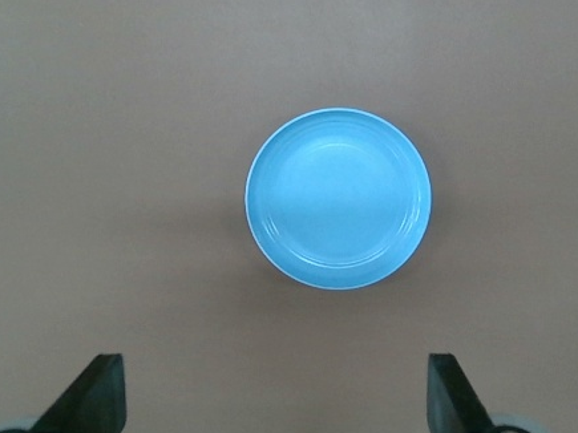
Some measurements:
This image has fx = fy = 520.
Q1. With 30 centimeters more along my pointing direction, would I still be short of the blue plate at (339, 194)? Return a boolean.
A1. True

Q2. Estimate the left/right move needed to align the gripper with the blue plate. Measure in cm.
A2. Right: 4.2 centimeters.

